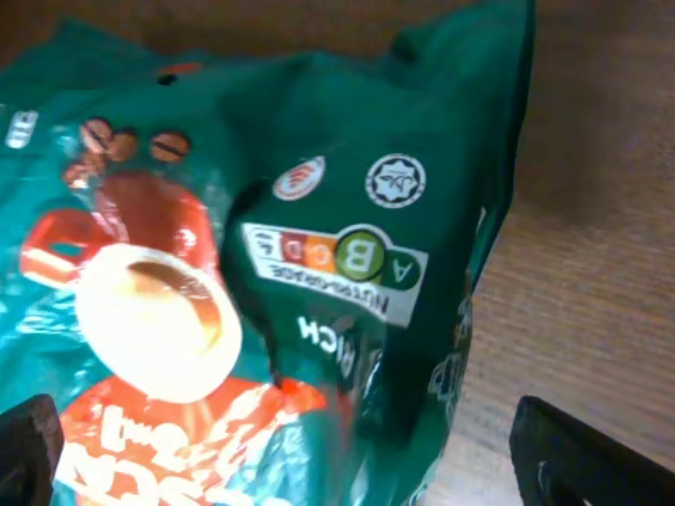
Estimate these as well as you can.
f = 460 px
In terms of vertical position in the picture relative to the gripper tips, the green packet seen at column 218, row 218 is further up.
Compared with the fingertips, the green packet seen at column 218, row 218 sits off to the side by 1.8 centimeters left.
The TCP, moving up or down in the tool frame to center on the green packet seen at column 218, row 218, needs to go 2.9 centimeters up.
